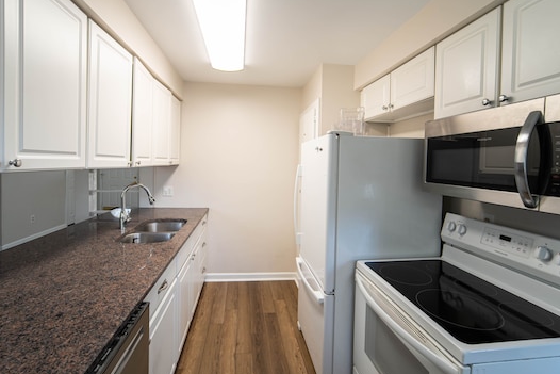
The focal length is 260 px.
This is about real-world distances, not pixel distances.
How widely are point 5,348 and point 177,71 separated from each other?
2.66 meters

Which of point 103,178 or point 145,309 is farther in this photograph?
point 103,178

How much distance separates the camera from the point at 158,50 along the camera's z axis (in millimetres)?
2090

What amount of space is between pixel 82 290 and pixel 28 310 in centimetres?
17

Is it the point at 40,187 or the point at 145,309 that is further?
the point at 40,187

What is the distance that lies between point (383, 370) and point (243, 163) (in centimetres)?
244

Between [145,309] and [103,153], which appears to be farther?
[103,153]

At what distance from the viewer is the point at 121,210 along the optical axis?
1.93 metres

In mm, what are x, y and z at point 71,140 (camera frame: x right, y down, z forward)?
(-960, -220, 1145)

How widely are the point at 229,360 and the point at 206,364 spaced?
168mm

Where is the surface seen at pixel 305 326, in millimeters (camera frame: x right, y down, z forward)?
(190, 1086, 2101)

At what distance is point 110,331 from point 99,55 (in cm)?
133

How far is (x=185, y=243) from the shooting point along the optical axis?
6.22 ft

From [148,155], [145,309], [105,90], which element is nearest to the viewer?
[145,309]

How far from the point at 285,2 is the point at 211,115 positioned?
186 centimetres

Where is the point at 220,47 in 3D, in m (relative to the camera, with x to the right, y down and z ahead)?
(-0.47, -1.12, 1.97)

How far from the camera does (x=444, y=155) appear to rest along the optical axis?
4.43 ft

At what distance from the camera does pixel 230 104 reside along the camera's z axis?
3117 millimetres

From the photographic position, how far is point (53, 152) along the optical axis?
1.04m

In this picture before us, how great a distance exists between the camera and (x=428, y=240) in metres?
1.68

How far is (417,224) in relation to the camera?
1.66 metres

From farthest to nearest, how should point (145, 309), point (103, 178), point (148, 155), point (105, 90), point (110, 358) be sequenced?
point (103, 178)
point (148, 155)
point (105, 90)
point (145, 309)
point (110, 358)

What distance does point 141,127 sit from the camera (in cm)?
187
